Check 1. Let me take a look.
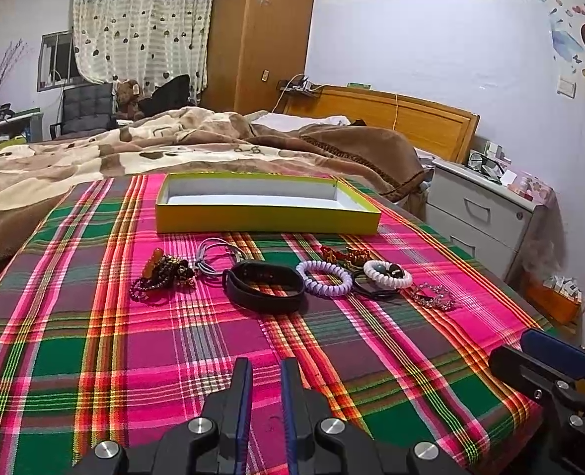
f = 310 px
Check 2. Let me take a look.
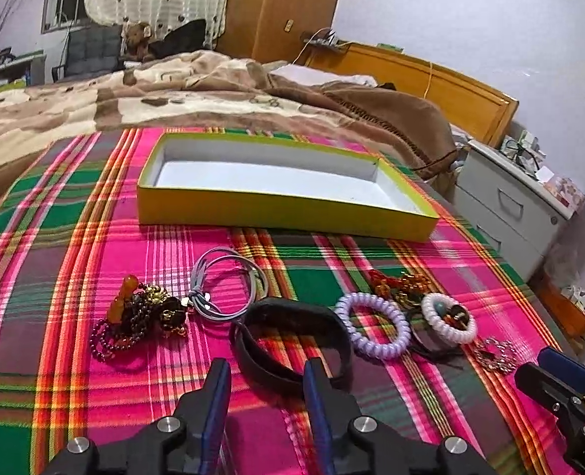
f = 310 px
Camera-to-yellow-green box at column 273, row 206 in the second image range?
24.3 cm

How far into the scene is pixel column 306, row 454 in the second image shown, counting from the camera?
11.3 cm

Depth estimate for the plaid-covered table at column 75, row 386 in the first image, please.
12.8 cm

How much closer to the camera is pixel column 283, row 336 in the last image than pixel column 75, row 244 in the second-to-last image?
10.7 cm

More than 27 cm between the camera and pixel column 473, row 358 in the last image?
no

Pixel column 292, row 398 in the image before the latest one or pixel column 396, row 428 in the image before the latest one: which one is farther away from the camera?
pixel column 396, row 428 in the image before the latest one

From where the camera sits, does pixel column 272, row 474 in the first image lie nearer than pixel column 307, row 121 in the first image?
yes

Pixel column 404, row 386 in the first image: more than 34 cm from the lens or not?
no

